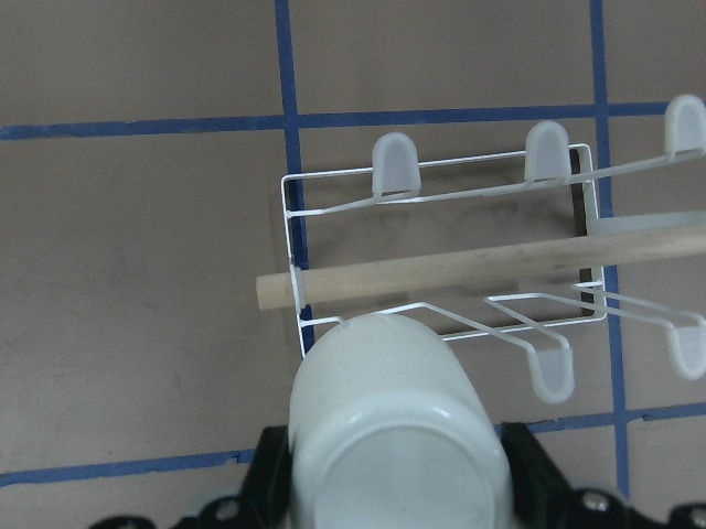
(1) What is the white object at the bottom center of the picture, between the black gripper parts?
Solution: A smooth white mug or cup-like item.
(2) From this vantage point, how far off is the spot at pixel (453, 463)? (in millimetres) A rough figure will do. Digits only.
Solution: 132
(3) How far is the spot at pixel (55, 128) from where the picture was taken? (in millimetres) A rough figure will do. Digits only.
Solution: 351
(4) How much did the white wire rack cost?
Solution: Can't tell from the photo.
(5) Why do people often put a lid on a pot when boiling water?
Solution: A lid traps heat, so the water boils faster.
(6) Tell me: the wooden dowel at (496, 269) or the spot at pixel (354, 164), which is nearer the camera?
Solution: wooden dowel at (496, 269)
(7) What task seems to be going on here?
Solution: A gripper seems to be moving a white mug or cup onto or off a wire rack.
